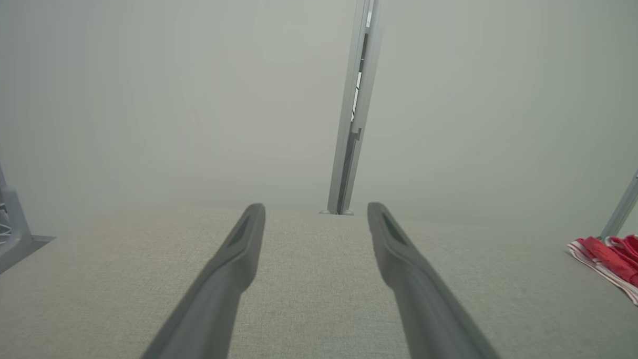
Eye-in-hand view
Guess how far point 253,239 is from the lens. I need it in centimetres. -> 8.7cm
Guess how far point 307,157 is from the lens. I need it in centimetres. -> 74.2cm
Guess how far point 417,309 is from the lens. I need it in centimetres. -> 6.1cm
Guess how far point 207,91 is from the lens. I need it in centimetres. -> 66.8cm
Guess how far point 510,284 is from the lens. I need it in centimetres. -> 33.9cm
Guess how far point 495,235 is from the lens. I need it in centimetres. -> 49.1cm
